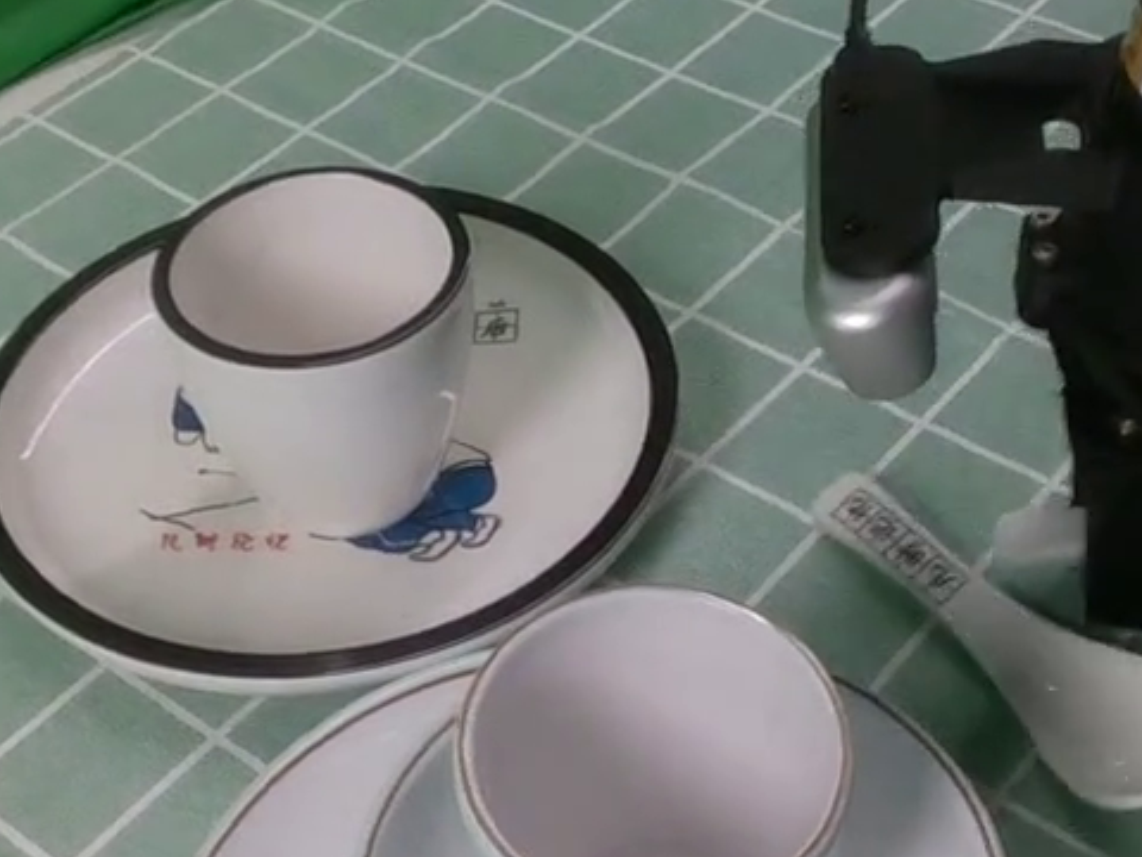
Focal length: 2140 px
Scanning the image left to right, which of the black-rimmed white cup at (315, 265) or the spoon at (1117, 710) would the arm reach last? the spoon
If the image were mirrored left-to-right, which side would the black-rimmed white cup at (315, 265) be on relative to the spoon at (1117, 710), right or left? right
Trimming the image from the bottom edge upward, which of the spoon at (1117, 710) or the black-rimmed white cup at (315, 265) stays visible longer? the black-rimmed white cup
